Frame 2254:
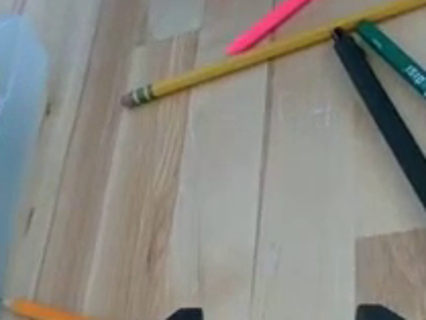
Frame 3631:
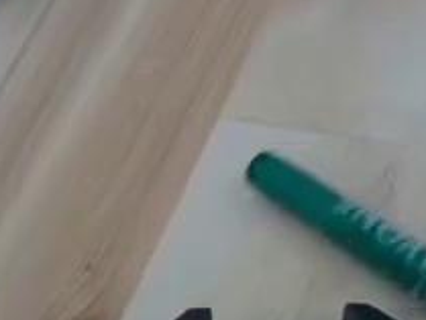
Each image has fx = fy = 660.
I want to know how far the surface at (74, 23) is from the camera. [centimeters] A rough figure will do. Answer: Somewhere near 18 centimeters.
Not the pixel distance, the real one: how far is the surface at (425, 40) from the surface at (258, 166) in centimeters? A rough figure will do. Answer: I'd say 4 centimeters.
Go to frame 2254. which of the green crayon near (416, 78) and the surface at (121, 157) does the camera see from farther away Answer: The surface at (121, 157).
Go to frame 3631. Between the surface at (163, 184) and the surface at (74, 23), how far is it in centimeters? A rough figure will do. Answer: Estimated: 6 centimeters.
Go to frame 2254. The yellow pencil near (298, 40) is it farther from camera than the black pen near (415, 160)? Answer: Yes.
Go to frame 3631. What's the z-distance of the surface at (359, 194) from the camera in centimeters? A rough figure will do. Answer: 12 centimeters or so.
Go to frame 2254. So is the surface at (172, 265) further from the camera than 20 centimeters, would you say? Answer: Yes.
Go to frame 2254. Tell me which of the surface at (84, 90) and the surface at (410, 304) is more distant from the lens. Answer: That would be the surface at (84, 90).
